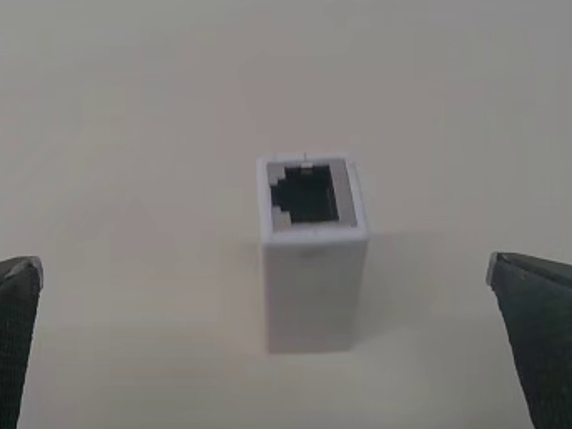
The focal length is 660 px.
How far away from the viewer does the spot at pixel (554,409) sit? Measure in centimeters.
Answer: 8.7 centimeters
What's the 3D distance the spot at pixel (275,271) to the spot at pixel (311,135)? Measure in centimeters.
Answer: 6.6 centimeters
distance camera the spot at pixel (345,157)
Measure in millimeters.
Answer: 115 millimeters
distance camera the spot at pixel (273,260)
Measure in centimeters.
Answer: 10.9 centimeters
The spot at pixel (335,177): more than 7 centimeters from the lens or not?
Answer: Yes
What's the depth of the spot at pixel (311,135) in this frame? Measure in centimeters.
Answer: 17.0 centimeters
